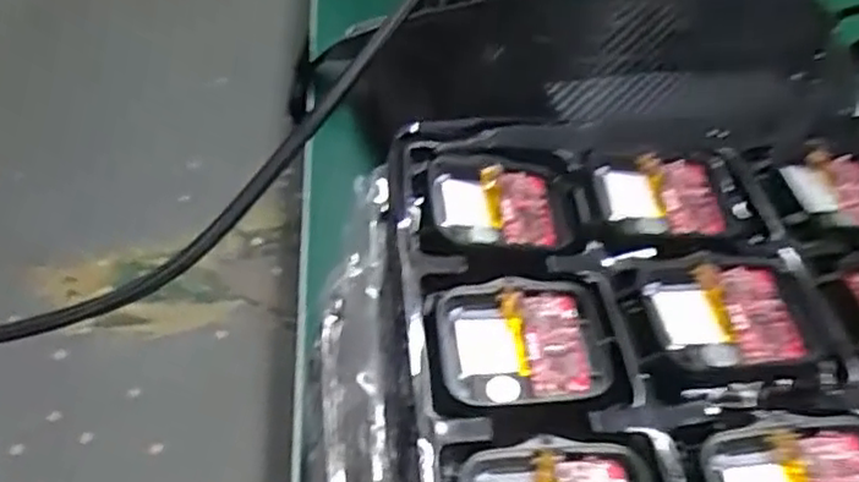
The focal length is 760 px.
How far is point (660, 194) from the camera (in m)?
0.233
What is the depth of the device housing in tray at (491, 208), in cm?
23.2
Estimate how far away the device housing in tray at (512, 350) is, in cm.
20.2
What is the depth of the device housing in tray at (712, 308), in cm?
20.5
